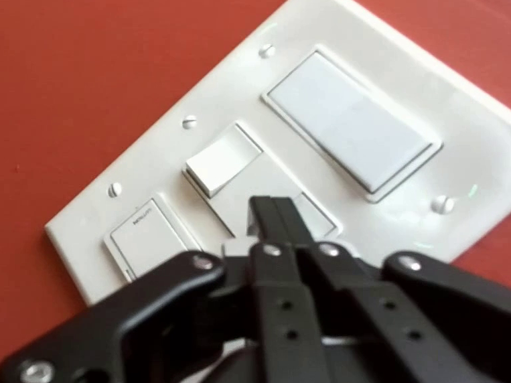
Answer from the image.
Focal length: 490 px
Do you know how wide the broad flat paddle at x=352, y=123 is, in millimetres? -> 31 millimetres
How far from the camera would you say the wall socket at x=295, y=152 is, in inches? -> 7.5 inches
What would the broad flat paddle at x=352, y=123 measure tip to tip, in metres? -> 0.062 metres
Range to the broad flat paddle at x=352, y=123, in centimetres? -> 18.6 centimetres
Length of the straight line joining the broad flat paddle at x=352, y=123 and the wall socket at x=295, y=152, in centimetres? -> 2.4 centimetres
